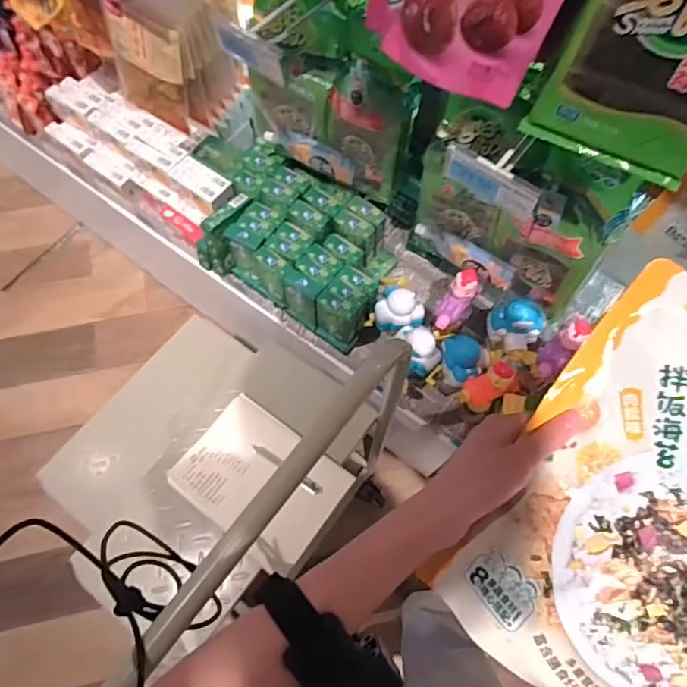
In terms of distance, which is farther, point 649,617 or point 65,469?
point 65,469

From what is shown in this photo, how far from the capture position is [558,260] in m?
0.68

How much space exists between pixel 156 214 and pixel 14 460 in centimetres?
87.1

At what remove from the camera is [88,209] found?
67.63 inches

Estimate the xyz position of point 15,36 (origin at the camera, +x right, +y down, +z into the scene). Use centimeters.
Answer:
(-76.4, -71.6, 117.0)

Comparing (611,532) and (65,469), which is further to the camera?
(65,469)

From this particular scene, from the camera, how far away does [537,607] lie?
12.81 inches

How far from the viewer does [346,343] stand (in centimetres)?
99.1

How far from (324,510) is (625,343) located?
562 millimetres

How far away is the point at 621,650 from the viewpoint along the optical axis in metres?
0.31

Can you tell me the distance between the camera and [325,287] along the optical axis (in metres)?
0.91

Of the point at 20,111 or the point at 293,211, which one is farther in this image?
the point at 20,111

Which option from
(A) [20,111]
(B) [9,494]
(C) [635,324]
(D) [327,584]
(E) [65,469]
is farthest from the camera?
(B) [9,494]

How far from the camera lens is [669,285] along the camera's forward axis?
0.32m

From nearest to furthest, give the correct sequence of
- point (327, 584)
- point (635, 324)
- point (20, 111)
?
1. point (327, 584)
2. point (635, 324)
3. point (20, 111)

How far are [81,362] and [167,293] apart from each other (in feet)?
1.09

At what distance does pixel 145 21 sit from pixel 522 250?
63.4 cm

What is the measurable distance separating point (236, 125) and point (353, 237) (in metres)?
0.47

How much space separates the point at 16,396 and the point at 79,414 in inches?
7.03

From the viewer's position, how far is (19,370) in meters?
1.48

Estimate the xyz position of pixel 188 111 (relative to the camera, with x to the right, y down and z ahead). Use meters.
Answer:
(-0.258, -0.387, 0.836)

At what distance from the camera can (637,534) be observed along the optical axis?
31.1cm

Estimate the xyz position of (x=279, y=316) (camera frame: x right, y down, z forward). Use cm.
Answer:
(-13.4, -5.6, 105.2)
